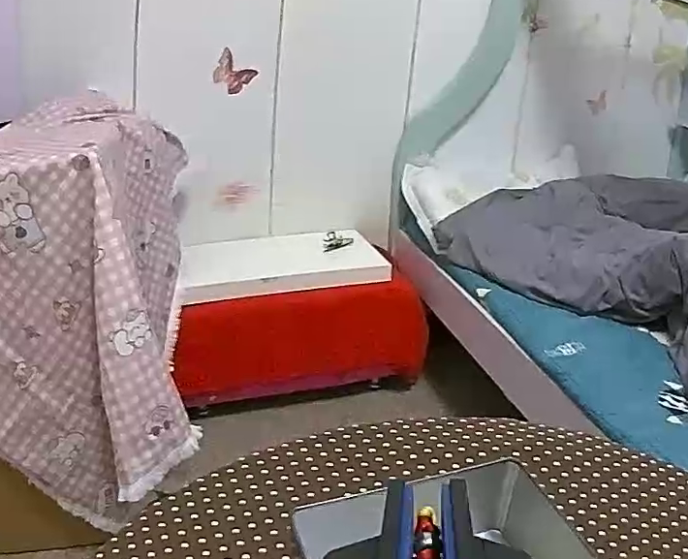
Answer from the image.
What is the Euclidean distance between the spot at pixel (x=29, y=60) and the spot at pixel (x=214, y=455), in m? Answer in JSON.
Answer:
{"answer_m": 1.16}
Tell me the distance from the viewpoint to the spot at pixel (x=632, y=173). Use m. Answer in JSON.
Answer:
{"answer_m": 2.04}
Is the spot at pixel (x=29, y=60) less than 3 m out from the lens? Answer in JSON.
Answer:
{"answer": true}
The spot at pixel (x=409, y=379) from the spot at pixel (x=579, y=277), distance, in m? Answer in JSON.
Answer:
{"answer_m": 0.63}
